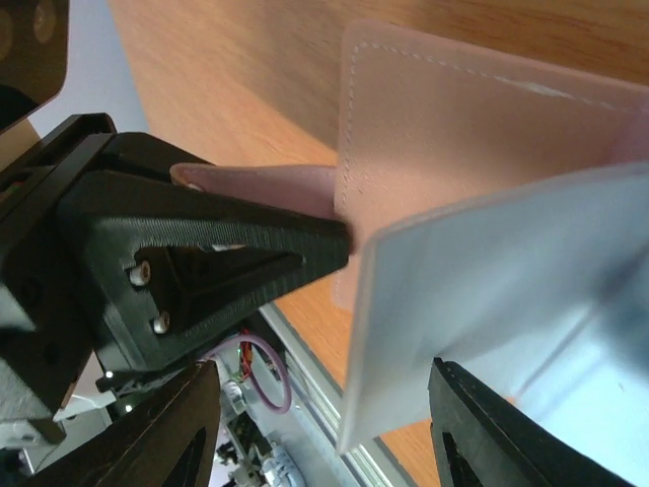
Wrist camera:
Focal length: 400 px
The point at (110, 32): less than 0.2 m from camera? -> no
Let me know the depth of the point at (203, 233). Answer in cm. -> 11.1 cm.
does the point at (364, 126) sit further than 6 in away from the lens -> no
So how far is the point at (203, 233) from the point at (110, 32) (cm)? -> Roughly 51.8 cm.
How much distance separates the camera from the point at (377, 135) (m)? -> 0.101 m from the camera.
